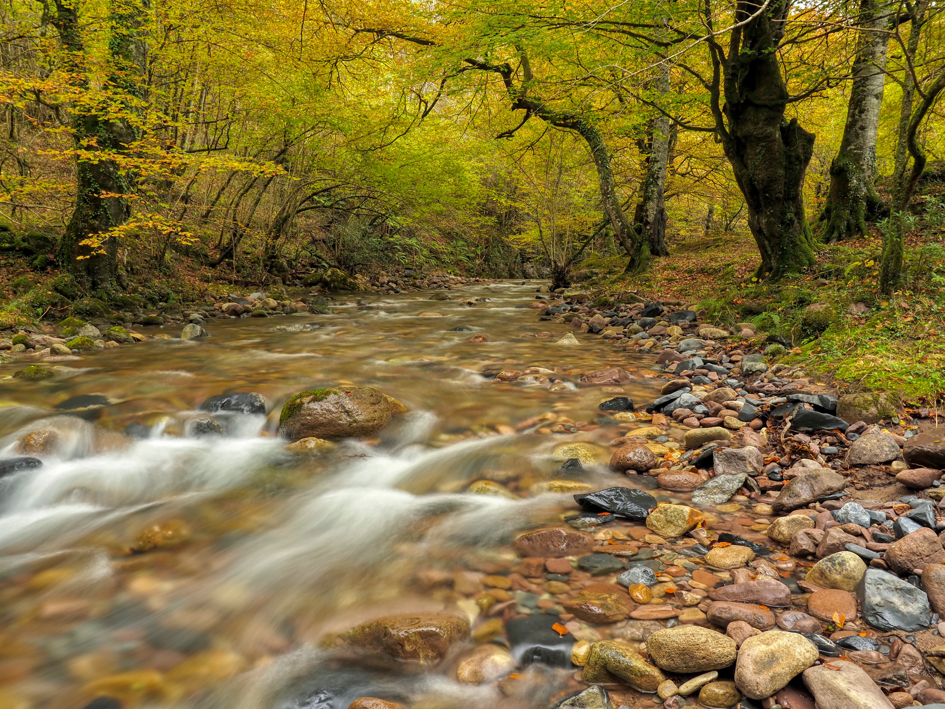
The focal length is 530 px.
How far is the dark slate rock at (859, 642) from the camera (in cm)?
209.8
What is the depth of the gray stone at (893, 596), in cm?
222.7
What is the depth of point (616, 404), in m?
5.555
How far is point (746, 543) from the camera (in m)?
2.998
